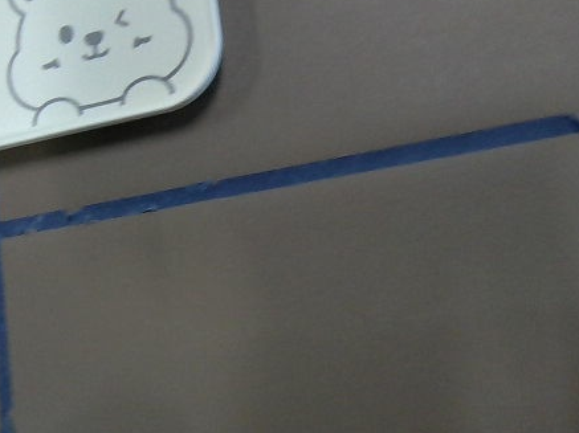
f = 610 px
If I'm looking through this camera, how far away is the spot at pixel (35, 356), in centimetres?
around 33.4cm

How far from the camera would you say the spot at pixel (546, 419) is, in centimetres?
around 28.5cm

How much distance lies between the spot at pixel (35, 356) and the spot at pixel (546, 419), point to point, in centimetres?
around 26.3cm

How far back from the lens is the spot at pixel (57, 302), in centimetres?
around 33.4cm

How far is the spot at pixel (527, 219) away from the spot at pixel (570, 17), in centimetres?
around 9.7cm

Depth reading at the spot at pixel (361, 20), in centimetres?
around 31.5cm

Next, the distance between the spot at pixel (57, 302) and the spot at pixel (361, 20). Answer in centimetres.
around 22.2cm

What's the distance to the spot at pixel (527, 219) from the camera position, in centimetres?
around 29.4cm

